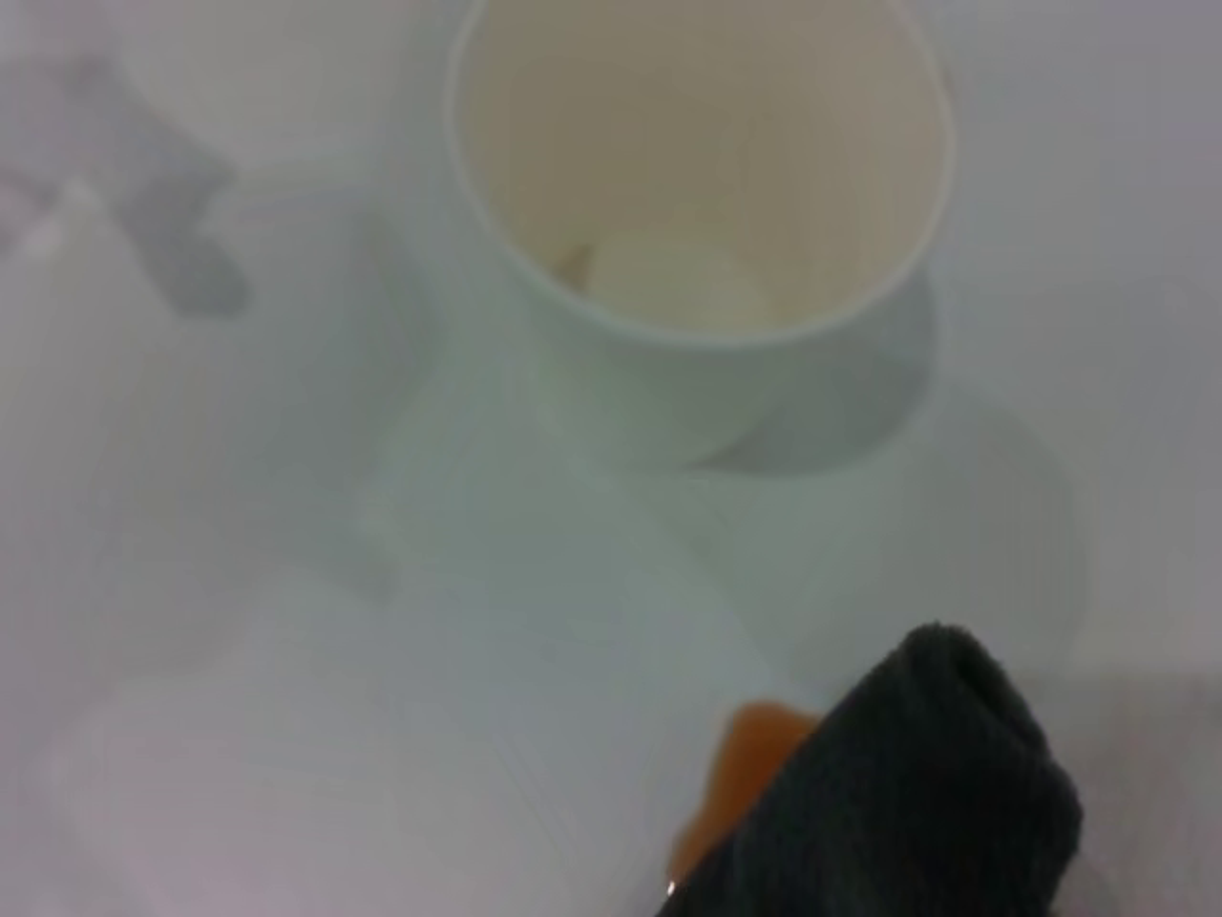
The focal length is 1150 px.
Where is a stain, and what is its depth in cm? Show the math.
Pixel: (741, 774)
Edges: (672, 848), (786, 705)
Size in pixels = √((786 − 672)² + (848 − 705)²) = 183 px
Real size ≈ 3.6 cm
Distance from the camera = focal length × real size ÷ size in pixels = 1150 × 3.6 ÷ 183 = 22.6 cm
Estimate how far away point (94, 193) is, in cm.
26.3
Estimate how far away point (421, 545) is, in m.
0.242
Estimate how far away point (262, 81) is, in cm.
27.5
